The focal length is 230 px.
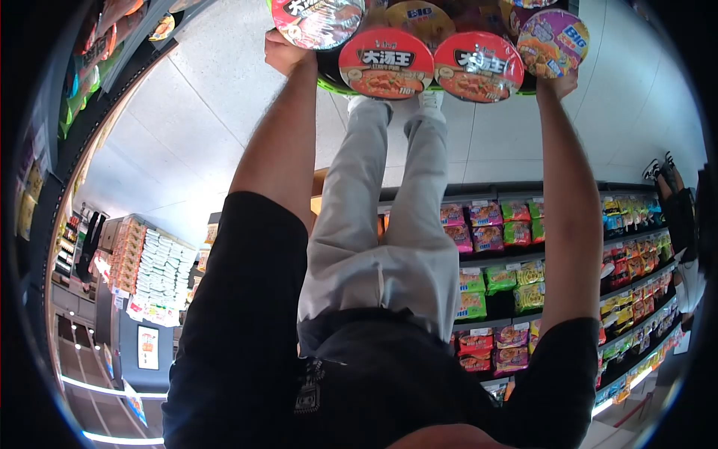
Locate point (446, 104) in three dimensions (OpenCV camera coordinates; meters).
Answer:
(0.350, -0.499, 0.848)

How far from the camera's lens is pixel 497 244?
1.243 m

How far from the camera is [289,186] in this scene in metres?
0.213

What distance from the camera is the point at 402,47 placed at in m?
0.258

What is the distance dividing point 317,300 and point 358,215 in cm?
21.7

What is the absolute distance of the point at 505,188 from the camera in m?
1.306

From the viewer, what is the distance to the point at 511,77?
0.814ft

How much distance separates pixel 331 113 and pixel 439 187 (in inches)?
24.67

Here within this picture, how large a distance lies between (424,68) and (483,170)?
117.0 cm

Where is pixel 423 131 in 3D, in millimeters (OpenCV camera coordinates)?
(206, -315, 749)

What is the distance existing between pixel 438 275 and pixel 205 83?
1.188m

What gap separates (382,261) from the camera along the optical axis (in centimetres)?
49.7

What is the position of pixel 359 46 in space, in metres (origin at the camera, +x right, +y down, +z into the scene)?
(-0.008, -0.256, 0.265)

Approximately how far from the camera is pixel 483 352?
1.043 meters

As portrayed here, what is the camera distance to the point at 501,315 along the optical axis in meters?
1.110

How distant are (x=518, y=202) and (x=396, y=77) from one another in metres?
1.354

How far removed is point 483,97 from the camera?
1.012 ft
